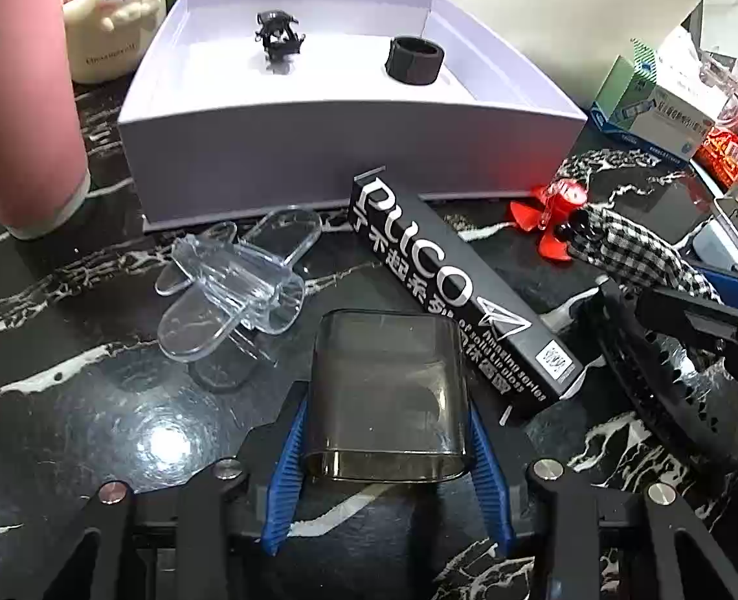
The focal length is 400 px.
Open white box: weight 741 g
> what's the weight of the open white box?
741 g
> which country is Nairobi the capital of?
Nairobi is the capital of Kenya.
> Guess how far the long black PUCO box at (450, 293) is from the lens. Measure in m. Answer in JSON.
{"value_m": 0.142}
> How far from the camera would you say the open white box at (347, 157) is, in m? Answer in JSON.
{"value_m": 0.161}
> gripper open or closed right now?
Partly open, around an object
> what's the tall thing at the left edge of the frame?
It's a pink cylindrical object, only partly in view.
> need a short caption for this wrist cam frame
A gripper with blue pads works over a dark marbled table scattered with small items.
